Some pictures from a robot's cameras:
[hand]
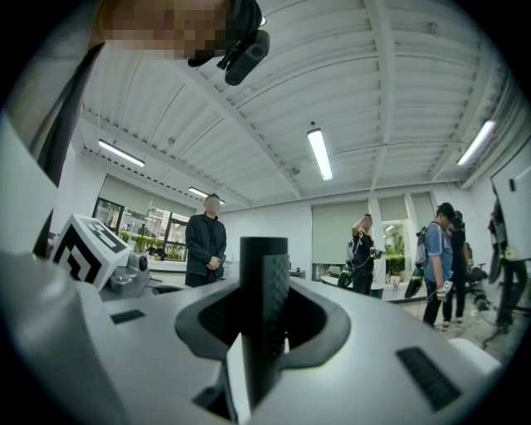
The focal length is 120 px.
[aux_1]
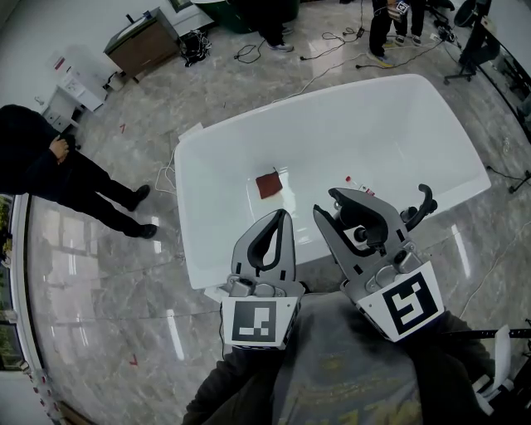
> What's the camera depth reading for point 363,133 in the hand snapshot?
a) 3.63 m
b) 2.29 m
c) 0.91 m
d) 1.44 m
d
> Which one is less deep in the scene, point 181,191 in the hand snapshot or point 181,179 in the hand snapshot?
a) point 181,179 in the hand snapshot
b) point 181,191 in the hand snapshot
a
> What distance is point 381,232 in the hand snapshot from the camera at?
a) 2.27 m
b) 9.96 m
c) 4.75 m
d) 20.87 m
a
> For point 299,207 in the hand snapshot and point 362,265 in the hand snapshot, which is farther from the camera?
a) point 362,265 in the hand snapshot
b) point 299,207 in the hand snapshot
b
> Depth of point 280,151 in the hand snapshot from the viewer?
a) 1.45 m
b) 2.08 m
b
